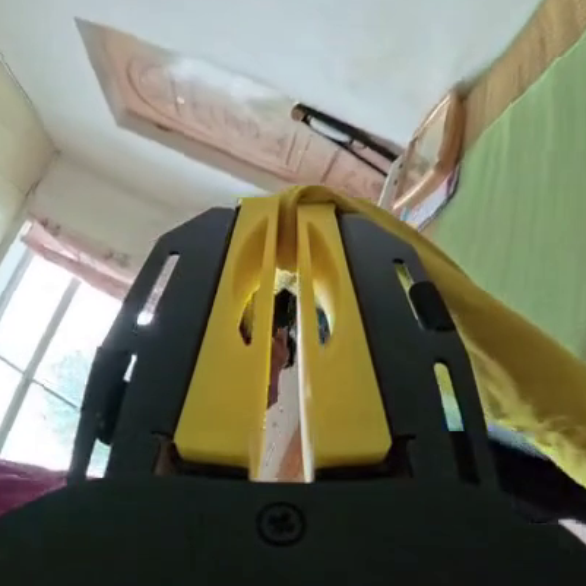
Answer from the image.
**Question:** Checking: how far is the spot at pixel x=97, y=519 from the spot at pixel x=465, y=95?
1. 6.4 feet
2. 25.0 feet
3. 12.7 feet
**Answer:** 1

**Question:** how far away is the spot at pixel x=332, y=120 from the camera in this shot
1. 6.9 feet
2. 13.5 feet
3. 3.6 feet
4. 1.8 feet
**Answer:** 1

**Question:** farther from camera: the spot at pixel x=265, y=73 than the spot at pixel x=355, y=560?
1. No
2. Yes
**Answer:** 2

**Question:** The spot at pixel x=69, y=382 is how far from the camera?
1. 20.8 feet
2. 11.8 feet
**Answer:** 2

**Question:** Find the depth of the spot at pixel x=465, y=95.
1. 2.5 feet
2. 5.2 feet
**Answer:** 2

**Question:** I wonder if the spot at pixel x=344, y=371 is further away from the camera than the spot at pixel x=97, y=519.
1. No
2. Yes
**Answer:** 2

